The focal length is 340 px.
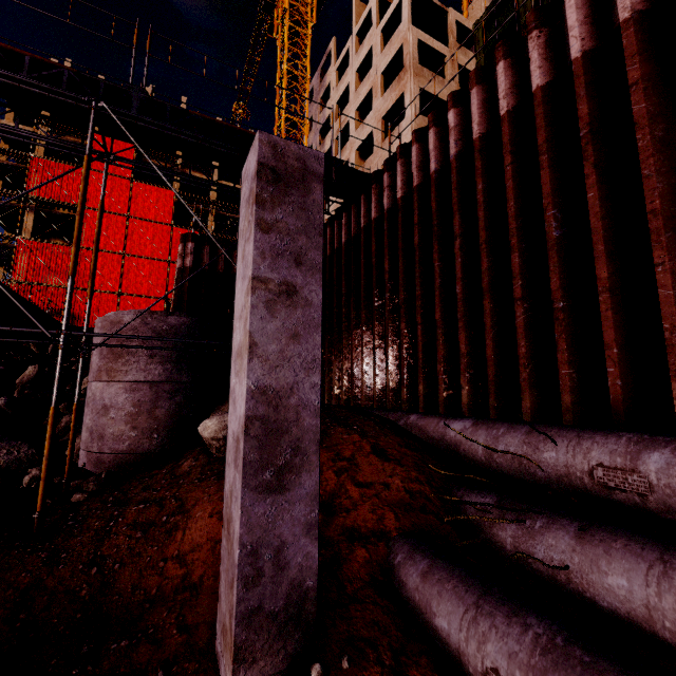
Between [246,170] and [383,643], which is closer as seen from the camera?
[383,643]

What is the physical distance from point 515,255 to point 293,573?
14.9 feet

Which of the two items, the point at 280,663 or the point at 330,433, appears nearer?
the point at 280,663

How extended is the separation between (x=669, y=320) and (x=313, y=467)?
3562 millimetres

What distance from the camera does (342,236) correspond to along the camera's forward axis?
947 cm

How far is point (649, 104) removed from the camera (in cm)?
348

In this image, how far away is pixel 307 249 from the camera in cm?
283

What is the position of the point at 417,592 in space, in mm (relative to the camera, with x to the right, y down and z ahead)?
(623, 1983, 2639)

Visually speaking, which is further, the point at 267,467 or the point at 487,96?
the point at 487,96

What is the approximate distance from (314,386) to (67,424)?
12.4 m

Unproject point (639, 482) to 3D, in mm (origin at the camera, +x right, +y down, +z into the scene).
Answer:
(2429, 1161, 2723)

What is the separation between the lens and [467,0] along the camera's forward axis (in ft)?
97.3

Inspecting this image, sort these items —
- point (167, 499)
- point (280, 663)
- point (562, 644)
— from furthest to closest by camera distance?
point (167, 499) > point (280, 663) > point (562, 644)

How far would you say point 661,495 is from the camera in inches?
103

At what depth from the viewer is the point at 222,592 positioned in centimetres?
260

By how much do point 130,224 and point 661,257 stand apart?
40.3 meters

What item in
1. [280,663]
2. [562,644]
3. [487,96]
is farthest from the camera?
[487,96]

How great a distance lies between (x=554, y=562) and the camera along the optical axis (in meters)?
2.69

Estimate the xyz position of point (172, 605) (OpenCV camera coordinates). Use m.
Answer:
(-1.66, 2.70, 3.40)

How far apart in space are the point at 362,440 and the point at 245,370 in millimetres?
2913

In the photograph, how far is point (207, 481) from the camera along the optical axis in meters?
5.12

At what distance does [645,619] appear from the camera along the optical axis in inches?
86.2

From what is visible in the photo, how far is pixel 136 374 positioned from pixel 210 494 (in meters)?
3.99
